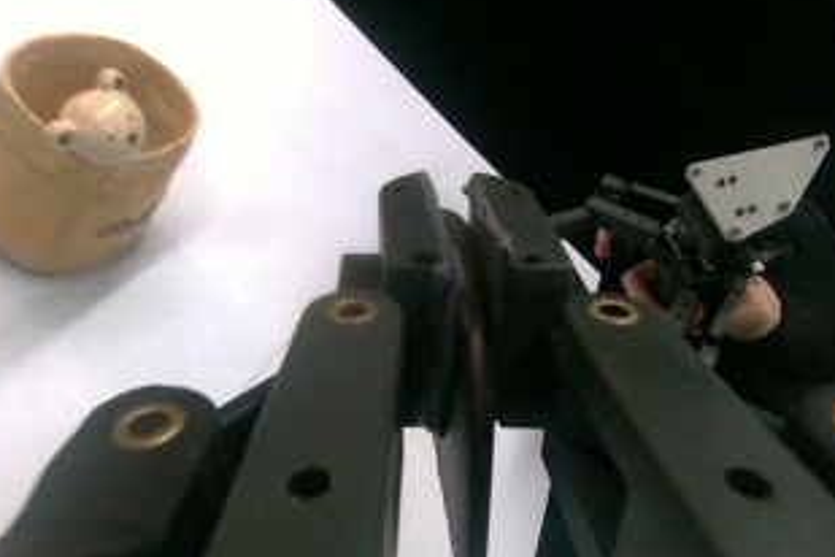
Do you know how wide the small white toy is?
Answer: About 0.027 meters.
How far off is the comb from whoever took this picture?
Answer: Maybe 0.091 meters.
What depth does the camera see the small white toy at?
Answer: Looks like 0.202 meters.
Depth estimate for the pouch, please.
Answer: Depth: 0.221 meters.
